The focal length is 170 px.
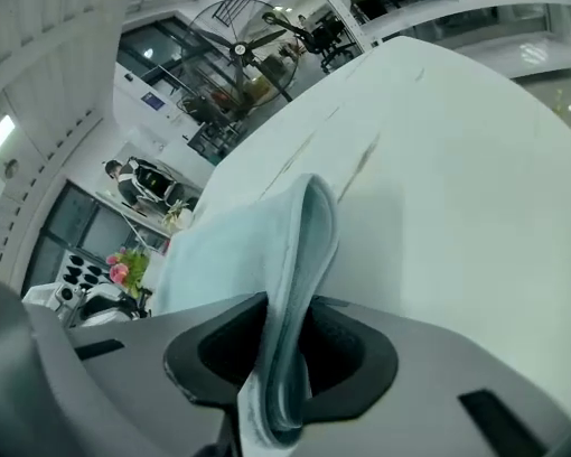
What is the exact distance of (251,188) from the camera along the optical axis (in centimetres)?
26.6

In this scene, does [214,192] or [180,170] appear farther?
[180,170]

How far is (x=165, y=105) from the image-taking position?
97.61 inches

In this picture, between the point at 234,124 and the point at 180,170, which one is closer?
the point at 180,170

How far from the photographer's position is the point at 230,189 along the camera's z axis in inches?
13.49

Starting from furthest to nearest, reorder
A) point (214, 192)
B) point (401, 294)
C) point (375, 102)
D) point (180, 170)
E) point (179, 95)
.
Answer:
point (179, 95) > point (180, 170) > point (214, 192) > point (375, 102) > point (401, 294)

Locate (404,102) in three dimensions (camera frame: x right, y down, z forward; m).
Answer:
(0.120, -0.122, 0.121)

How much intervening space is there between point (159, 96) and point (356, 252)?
439.6 cm

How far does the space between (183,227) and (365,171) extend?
479 mm

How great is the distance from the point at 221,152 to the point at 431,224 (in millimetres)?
3821

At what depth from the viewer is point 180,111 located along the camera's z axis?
2731 millimetres

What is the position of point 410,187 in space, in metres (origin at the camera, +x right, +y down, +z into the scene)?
(0.082, -0.025, 0.094)

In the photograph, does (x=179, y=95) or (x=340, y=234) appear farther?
(x=179, y=95)

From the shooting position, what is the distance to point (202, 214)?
410 millimetres

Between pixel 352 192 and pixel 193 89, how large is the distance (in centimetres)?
513.0

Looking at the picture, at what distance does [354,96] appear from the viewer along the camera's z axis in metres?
0.184

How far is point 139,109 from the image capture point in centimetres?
209.6

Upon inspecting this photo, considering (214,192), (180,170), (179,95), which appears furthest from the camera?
(179,95)

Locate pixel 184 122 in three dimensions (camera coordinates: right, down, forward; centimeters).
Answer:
(-210.1, -214.2, 277.6)

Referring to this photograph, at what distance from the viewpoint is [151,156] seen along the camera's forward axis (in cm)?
219.1

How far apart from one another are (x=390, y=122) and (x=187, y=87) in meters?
5.080

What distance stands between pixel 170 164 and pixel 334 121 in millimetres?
2914

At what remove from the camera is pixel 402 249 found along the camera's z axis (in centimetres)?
8.5
